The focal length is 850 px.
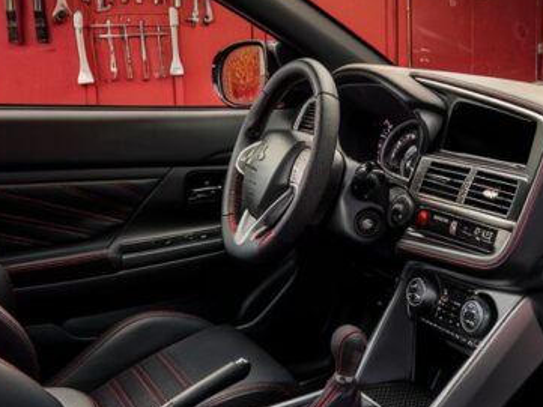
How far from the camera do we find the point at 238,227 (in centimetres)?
202

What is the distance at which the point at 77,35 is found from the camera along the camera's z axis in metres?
6.40

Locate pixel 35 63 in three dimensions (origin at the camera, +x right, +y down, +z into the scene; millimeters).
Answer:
(-1678, -1006, 6414)

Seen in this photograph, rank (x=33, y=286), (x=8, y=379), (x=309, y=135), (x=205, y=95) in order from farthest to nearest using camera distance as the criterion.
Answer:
(x=205, y=95)
(x=33, y=286)
(x=309, y=135)
(x=8, y=379)

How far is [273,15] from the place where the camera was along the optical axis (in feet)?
7.49

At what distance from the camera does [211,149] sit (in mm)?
2742

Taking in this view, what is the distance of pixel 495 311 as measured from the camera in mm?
1715

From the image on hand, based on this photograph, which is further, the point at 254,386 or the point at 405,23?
the point at 405,23

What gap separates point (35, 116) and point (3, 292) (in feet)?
2.37

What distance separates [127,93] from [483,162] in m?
5.18

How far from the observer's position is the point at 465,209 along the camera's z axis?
5.77 ft

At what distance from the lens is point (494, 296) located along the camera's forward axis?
172cm

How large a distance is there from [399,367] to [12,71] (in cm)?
506

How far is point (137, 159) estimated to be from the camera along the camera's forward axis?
267cm

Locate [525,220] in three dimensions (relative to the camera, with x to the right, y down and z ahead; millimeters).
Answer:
(497, 32, 1619)

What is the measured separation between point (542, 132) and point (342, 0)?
6.20 meters

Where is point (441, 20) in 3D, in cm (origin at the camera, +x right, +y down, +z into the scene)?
(168, -180, 828)

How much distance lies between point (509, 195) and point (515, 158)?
138 mm

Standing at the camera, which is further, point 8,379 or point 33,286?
point 33,286

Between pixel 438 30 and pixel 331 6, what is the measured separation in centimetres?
128

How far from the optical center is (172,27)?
6627mm

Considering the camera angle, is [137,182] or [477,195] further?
[137,182]

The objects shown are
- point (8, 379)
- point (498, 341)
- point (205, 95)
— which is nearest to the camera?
point (8, 379)
